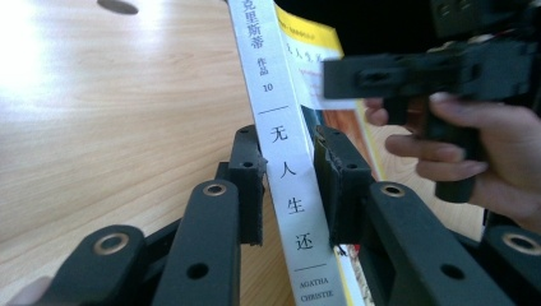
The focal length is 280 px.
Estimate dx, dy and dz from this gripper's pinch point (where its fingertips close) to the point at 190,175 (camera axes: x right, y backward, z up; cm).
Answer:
(-7.1, -10.0, -1.5)

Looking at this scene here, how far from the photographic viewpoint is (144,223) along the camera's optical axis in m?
0.17

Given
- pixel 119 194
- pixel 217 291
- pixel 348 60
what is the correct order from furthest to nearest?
pixel 119 194
pixel 348 60
pixel 217 291

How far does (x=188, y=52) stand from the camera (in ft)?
1.15

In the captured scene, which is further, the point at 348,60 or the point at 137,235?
the point at 348,60

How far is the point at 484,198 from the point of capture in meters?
0.20

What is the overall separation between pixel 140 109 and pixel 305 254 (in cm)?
21.2

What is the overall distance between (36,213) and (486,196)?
28.5 centimetres

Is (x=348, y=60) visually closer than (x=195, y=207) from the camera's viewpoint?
No

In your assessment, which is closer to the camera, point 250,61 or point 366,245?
point 366,245

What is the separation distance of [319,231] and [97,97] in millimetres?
229

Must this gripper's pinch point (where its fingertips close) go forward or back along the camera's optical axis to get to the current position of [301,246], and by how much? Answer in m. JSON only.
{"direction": "back", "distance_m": 0.021}

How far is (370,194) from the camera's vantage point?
0.07 meters

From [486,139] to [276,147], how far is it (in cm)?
15.9

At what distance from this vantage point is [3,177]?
15.9 centimetres

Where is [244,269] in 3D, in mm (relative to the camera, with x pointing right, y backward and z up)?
(-16, -172, -73)

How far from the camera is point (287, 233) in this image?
0.301 feet

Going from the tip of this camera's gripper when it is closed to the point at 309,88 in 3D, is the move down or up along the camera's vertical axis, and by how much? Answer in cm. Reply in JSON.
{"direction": "up", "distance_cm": 4.0}

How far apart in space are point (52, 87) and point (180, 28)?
0.718 feet

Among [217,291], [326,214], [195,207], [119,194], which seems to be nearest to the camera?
[217,291]

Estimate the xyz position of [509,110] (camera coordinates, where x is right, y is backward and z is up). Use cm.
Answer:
(14.2, -16.3, 2.5)

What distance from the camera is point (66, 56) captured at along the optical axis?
258 millimetres

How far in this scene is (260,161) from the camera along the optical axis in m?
0.09

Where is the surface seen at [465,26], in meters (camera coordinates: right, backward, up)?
(0.132, -0.186, 0.086)

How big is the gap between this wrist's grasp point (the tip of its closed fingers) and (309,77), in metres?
0.07

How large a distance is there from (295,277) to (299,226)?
0.054 ft

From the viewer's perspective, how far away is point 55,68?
0.791 ft
